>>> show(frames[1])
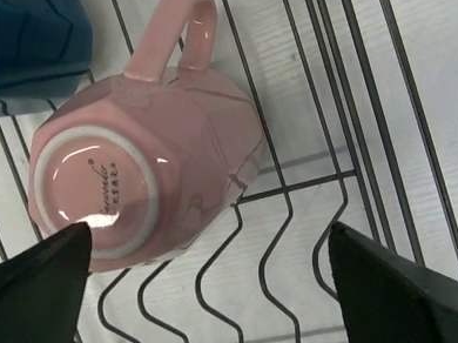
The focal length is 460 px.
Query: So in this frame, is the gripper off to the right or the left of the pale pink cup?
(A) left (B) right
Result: (B) right
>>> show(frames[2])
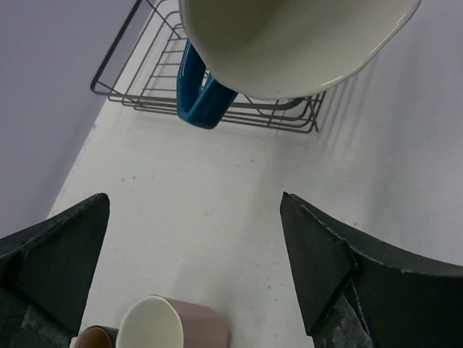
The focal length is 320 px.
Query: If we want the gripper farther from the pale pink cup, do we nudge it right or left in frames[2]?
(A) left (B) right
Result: (B) right
